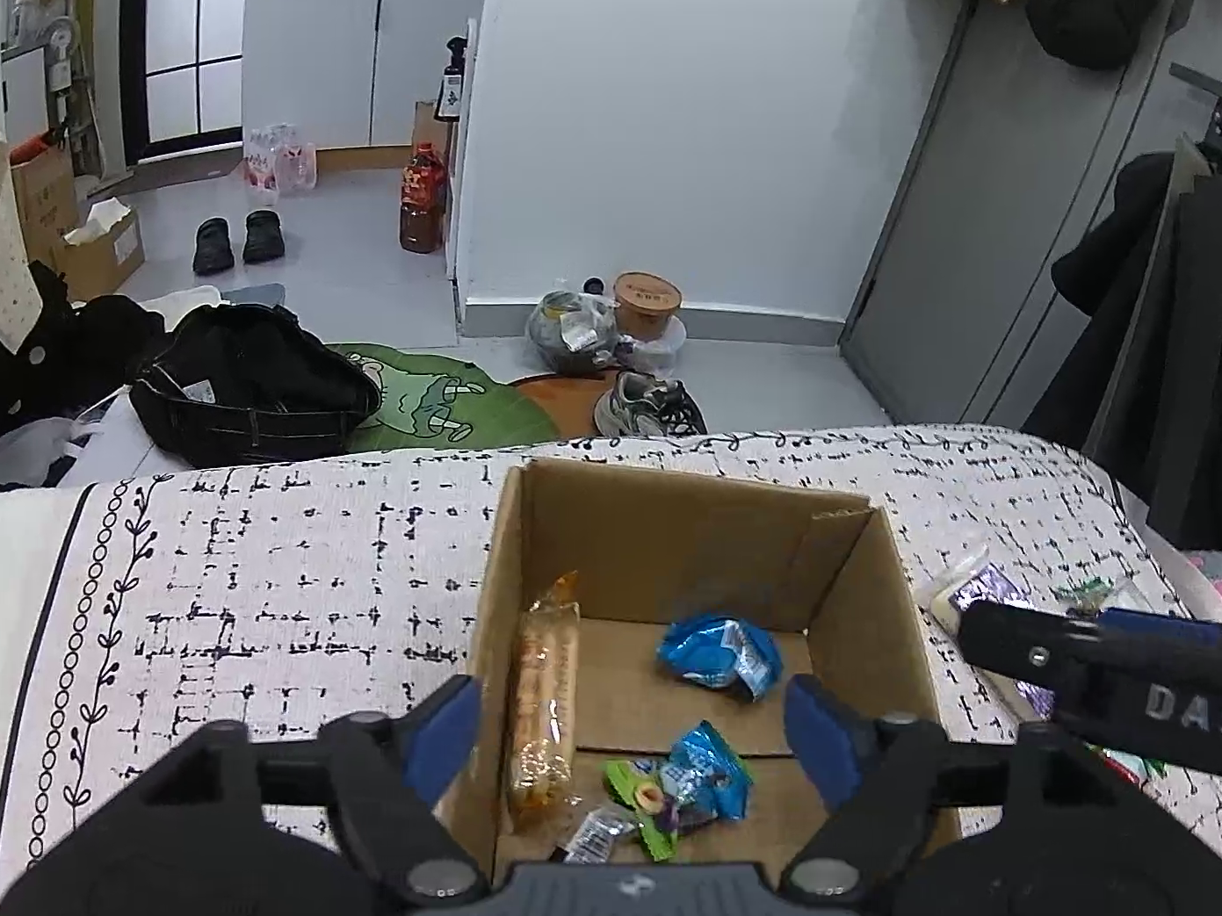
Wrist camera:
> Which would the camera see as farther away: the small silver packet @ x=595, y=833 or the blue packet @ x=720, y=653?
Out of the small silver packet @ x=595, y=833 and the blue packet @ x=720, y=653, the one further from the camera is the blue packet.
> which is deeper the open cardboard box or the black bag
As for the open cardboard box and the black bag, the farther away is the black bag.
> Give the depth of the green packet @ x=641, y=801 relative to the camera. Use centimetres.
The distance between the lens and the green packet @ x=641, y=801 is 24.2 centimetres.
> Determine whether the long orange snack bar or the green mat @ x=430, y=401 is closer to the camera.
Between the long orange snack bar and the green mat, the one closer to the camera is the long orange snack bar.
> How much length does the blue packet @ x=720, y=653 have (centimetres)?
Physically, the blue packet @ x=720, y=653 is about 5.7 centimetres in length.
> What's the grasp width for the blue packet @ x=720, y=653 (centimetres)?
The real width of the blue packet @ x=720, y=653 is roughly 3.3 centimetres.
